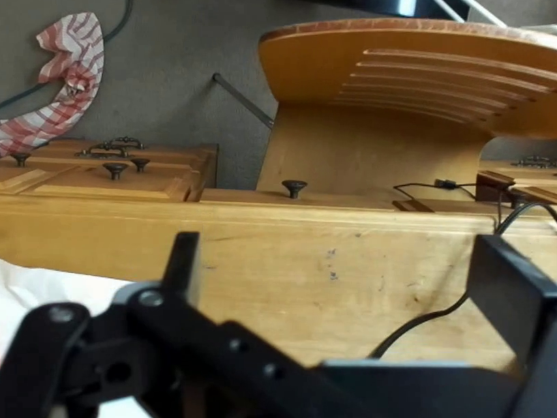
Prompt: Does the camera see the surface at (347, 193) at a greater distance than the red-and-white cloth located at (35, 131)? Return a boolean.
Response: false

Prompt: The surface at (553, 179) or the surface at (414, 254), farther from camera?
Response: the surface at (553, 179)

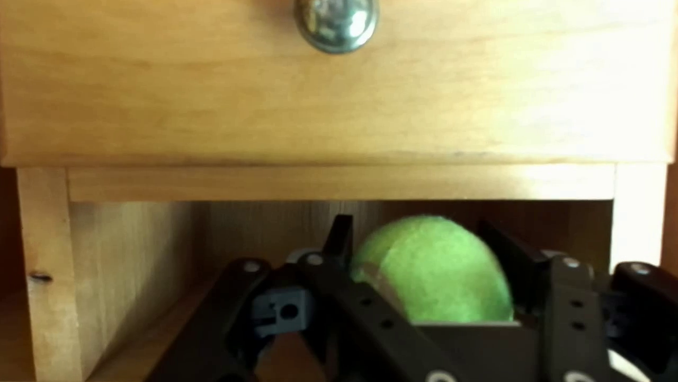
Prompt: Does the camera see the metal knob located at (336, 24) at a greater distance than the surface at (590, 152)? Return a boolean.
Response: false

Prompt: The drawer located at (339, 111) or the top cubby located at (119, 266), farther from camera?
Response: the top cubby

